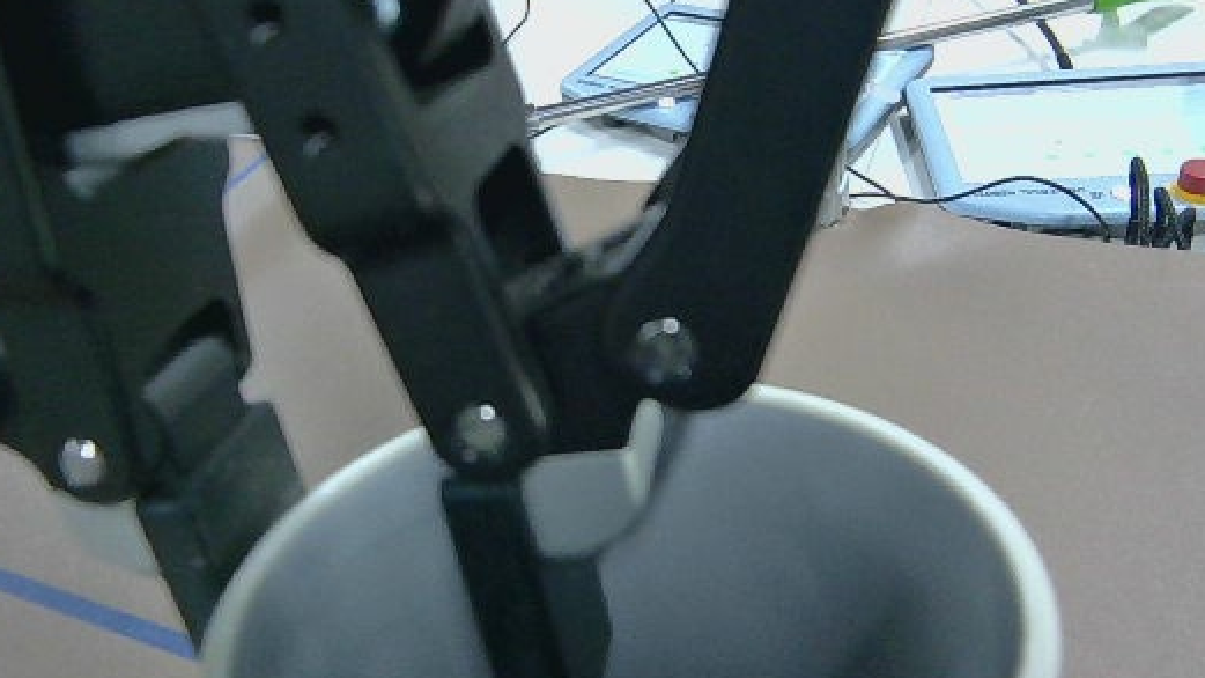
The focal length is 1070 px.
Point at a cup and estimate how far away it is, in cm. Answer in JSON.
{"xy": [836, 651], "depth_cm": 16.0}
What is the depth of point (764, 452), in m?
0.161
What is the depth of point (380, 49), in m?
0.091
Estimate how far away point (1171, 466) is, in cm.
47.4
